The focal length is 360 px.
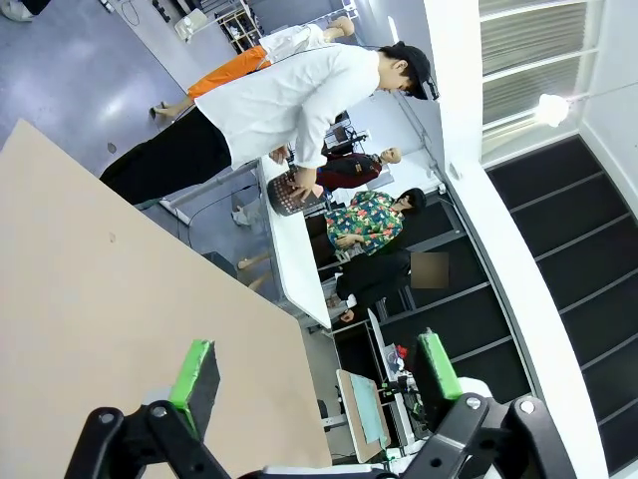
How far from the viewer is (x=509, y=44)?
3058mm

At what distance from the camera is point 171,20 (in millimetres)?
3518

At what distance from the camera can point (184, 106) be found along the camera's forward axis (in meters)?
2.702

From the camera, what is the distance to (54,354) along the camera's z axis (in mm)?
368

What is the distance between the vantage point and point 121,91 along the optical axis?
2186 millimetres

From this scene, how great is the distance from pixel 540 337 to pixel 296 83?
368.7 cm

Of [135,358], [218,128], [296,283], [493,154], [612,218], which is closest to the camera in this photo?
[135,358]

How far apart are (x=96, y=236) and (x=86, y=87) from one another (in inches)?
76.34

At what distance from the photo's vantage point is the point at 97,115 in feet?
6.090

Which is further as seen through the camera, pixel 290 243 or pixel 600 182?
pixel 600 182

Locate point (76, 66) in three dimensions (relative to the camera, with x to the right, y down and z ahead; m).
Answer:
(-1.529, -1.133, 1.717)

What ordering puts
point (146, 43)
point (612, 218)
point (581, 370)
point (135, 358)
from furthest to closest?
point (612, 218) > point (581, 370) > point (146, 43) > point (135, 358)

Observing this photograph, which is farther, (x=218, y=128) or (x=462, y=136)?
(x=462, y=136)

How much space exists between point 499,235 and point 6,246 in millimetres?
4511

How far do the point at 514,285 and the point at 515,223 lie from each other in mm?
817

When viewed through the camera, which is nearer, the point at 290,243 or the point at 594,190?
the point at 290,243

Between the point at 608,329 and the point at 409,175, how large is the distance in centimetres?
345.8

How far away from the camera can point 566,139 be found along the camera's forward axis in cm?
409.3

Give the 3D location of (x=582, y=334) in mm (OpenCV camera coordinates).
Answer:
(2941, 990, 3168)

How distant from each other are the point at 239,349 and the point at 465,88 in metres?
3.553

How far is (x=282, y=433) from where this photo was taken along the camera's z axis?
2.894 feet

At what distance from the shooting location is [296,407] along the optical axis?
104.3 centimetres

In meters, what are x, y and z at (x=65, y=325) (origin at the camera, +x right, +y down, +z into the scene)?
(-0.350, 0.111, 0.406)
